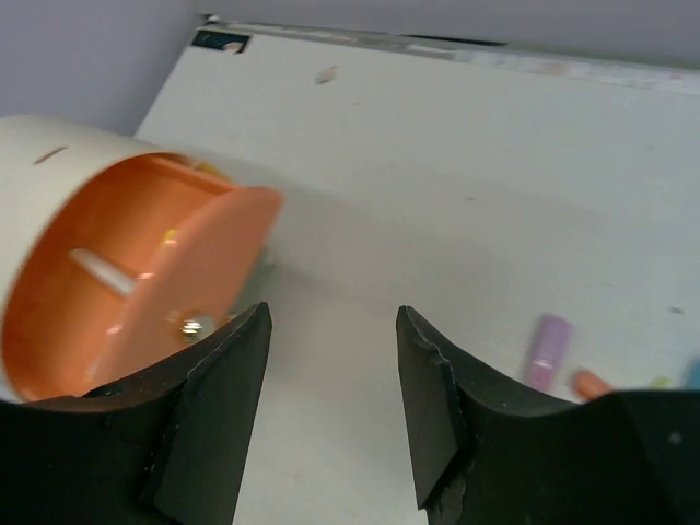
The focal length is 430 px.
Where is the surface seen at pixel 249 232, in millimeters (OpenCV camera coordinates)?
(-67, -24, 286)

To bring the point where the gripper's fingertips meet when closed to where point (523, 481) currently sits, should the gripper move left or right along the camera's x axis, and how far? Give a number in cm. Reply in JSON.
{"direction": "right", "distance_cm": 2.7}

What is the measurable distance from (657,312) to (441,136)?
0.278 m

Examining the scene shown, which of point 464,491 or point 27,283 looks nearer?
point 464,491

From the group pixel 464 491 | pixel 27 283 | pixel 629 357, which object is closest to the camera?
pixel 464 491

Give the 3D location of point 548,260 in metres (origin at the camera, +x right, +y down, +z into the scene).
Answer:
(0.191, -0.008, 0.411)

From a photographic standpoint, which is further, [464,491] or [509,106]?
[509,106]

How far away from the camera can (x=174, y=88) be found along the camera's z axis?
649 millimetres

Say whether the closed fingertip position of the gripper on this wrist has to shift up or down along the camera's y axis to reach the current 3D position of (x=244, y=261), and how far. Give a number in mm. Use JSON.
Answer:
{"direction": "up", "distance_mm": 21}

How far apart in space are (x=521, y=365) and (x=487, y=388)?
343 millimetres

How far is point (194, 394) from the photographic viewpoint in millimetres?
77

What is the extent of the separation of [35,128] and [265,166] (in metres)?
0.258

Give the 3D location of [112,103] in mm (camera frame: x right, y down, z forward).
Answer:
(-359, -249, 638)

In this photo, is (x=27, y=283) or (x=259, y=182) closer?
(x=27, y=283)

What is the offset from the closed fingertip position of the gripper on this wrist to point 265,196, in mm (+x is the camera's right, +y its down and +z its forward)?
(-51, -66, 140)

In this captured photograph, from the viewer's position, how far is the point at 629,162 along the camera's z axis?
41.8 centimetres

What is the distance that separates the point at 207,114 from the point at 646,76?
21.37 inches

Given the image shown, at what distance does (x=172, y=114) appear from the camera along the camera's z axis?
632mm

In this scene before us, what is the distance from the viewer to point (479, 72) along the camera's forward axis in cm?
50.2

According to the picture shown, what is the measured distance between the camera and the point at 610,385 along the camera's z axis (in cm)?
36.4

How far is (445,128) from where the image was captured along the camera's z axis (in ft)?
1.609

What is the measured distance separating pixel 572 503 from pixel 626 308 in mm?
407

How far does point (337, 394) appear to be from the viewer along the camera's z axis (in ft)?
1.414

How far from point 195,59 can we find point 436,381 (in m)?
0.713

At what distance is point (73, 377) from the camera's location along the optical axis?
0.301 meters

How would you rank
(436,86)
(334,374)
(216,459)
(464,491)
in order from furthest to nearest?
(436,86), (334,374), (216,459), (464,491)

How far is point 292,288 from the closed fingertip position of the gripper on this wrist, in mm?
338
